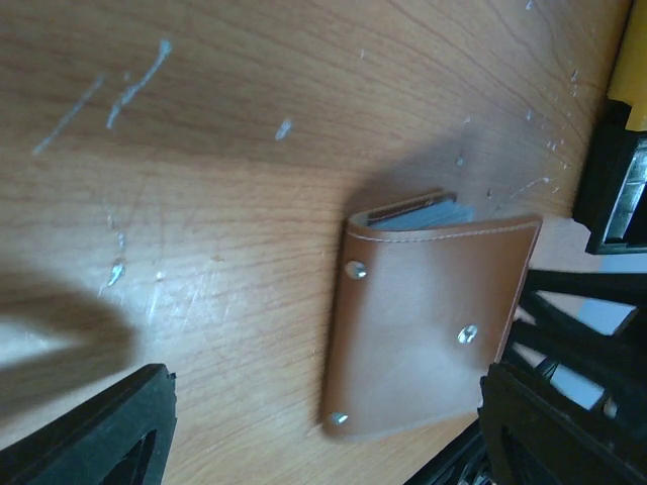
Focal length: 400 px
The side-to-side move that centers the gripper on the card holder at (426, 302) is 38 mm right.
In the pointing direction, the distance still to close between the jaws and the card holder is 54 mm.
